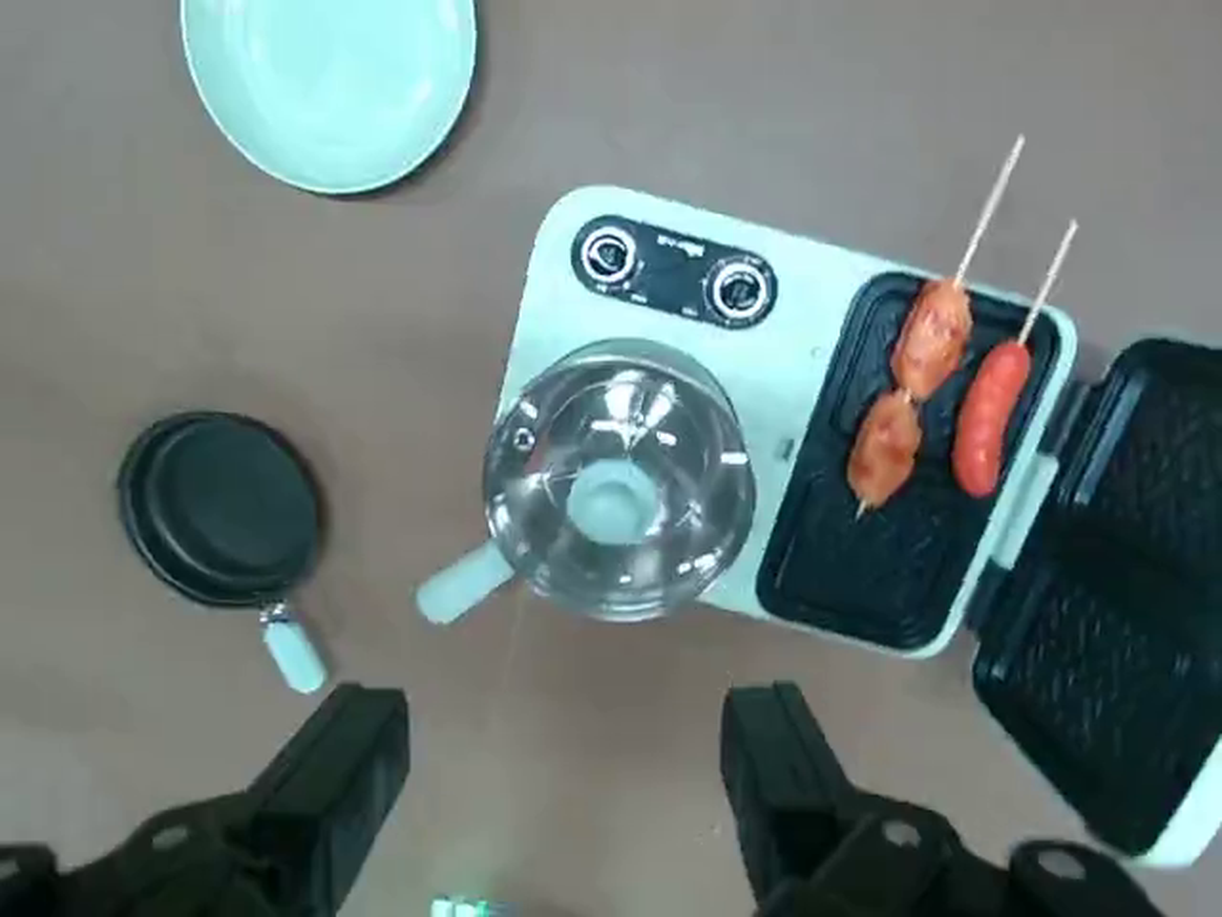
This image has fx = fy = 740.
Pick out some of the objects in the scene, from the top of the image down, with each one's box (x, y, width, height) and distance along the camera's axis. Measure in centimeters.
1. mint green plate: [181, 0, 294, 195], 51.0 cm
2. meat skewer: [848, 136, 177, 382], 45.4 cm
3. meat skewer: [953, 220, 126, 277], 46.4 cm
4. pot with glass lid: [416, 338, 340, 285], 39.7 cm
5. small black frying pan: [118, 413, 209, 280], 60.6 cm

